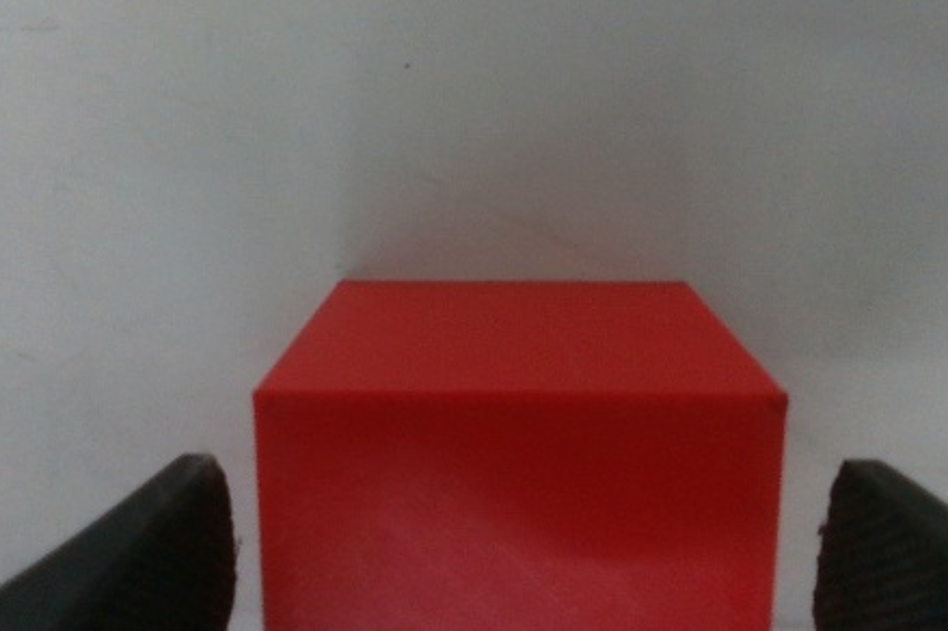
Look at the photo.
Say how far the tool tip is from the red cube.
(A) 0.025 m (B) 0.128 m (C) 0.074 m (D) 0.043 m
(A)
